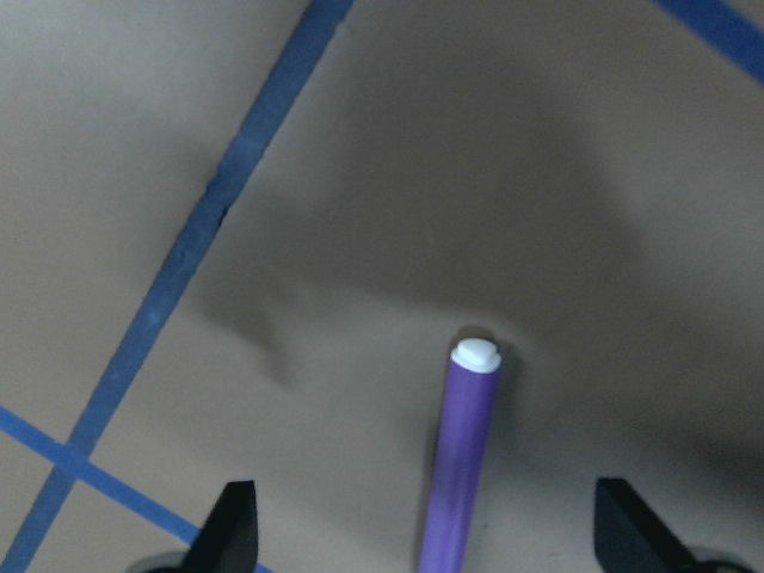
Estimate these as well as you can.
What is the up/down distance the TCP must travel in the tool frame to align with the purple pen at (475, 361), in centimetres? No need to be exact.
Up 3 centimetres

Determine if the end effector, advanced 3 centimetres along its pointing direction, would still be short of the purple pen. (yes/no)
No

In the photo, does the purple pen appear to the left of the hand? (yes/no)
No

